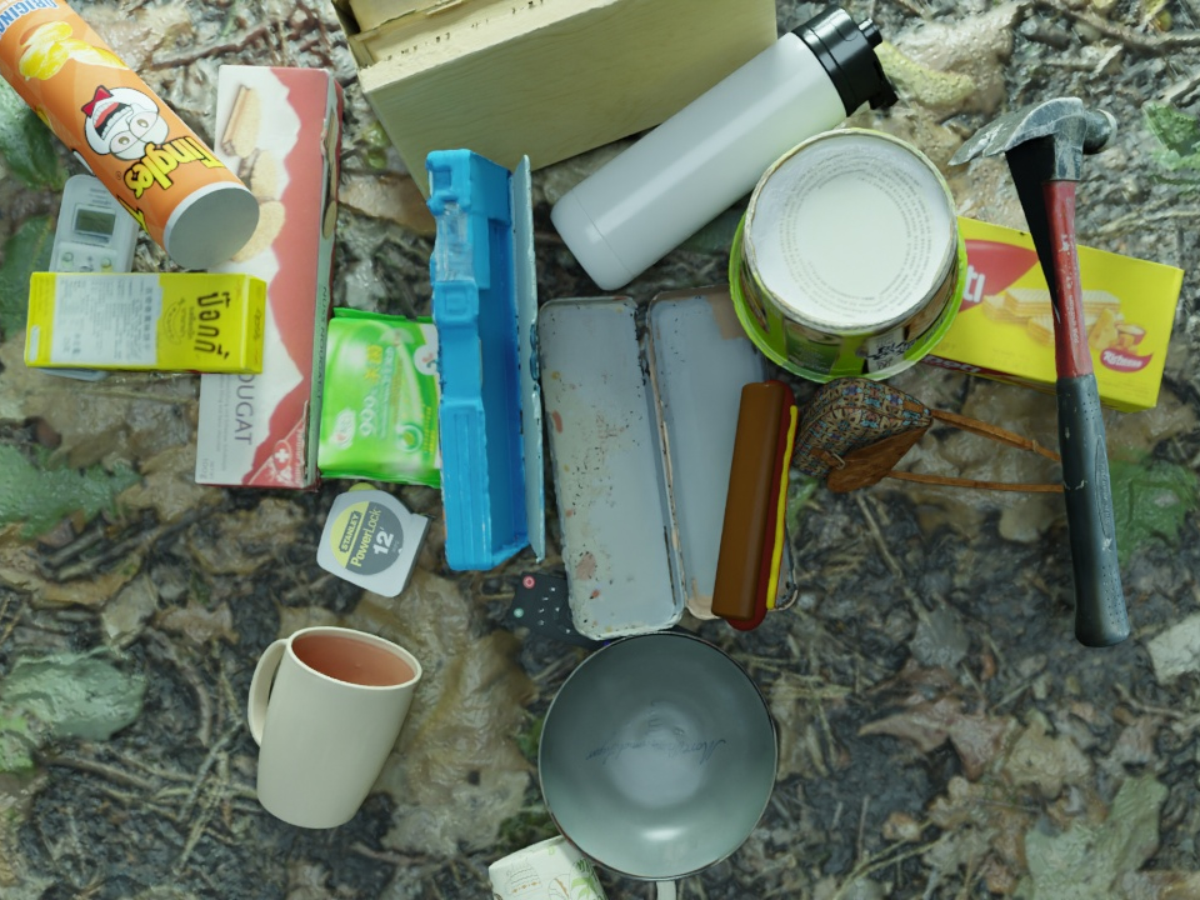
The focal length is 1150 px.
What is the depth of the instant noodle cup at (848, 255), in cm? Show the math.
Edges: (847, 128), (847, 377)
Physical span parallel to the image plane ≈ 14.7 cm
Span in the image = 377 - 128 = 249 px
Distance = focal length * physical span / span in the image = 1150 * 14.7 / 249 = 67.9 cm
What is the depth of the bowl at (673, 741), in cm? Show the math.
Edges: (658, 632), (658, 882)
Physical span parallel to the image plane ≈ 15.8 cm
Span in the image = 882 - 632 = 250 px
Distance = focal length * physical span / span in the image = 1150 * 15.8 / 250 = 72.7 cm
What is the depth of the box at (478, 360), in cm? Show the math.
Edges: (473, 150), (491, 569)
Physical span parallel to the image plane ≈ 25.7 cm
Span in the image = sqrt((491 - 473)^2 + (569 - 150)^2) = 419 px
Distance = focal length * physical span / span in the image = 1150 * 25.7 / 419 = 70.5 cm
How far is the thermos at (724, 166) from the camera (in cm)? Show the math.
Edges: (569, 250), (880, 37)
Physical span parallel to the image plane ≈ 24.2 cm
Span in the image = sqrt((880 - 569)^2 + (250 - 37)^2) = 377 px
Distance = focal length * physical span / span in the image = 1150 * 24.2 / 377 = 73.8 cm
